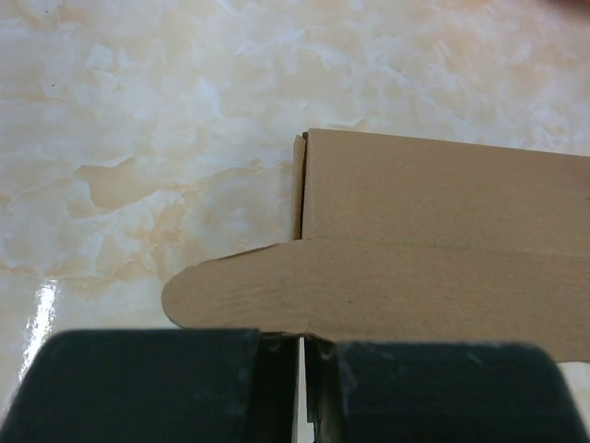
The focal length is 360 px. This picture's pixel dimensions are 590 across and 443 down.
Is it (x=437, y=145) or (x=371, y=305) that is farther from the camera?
(x=437, y=145)

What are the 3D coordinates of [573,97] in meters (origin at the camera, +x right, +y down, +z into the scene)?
(0.225, -0.102, 0.293)

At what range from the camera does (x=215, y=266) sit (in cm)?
8.7

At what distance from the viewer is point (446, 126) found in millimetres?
257

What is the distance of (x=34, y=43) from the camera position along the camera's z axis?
0.206m

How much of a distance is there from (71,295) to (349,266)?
0.161m

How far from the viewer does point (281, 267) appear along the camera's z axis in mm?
86

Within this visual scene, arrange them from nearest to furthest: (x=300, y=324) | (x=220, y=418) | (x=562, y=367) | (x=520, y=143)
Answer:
(x=220, y=418) < (x=300, y=324) < (x=562, y=367) < (x=520, y=143)

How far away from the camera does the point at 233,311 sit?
7.6 cm

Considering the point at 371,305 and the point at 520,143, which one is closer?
the point at 371,305

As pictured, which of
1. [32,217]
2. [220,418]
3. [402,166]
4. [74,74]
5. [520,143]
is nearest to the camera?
[220,418]

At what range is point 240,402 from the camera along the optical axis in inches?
1.28

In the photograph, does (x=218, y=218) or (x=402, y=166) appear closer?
(x=402, y=166)

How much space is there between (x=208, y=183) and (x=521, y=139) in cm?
23.2

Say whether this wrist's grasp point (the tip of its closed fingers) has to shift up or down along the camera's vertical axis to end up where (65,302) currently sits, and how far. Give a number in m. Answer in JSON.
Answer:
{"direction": "down", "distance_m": 0.021}

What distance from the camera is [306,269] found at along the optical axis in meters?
0.086

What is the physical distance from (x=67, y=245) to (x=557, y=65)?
0.381m

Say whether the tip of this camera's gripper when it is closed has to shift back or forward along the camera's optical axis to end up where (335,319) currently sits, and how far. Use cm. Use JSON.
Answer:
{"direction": "back", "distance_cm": 7.5}

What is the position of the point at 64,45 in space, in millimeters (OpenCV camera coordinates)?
(-138, -104, 209)

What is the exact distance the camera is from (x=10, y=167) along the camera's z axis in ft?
0.618

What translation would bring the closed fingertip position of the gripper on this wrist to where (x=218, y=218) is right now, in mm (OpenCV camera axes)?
(-47, -21, 58)

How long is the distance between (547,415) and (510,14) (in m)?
0.364

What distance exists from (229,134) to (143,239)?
8.0 cm

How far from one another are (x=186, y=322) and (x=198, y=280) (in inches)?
0.49

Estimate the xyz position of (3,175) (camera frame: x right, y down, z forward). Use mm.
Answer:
(-156, -24, 187)

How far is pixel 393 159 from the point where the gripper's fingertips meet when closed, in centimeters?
6.0

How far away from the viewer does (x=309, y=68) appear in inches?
9.55
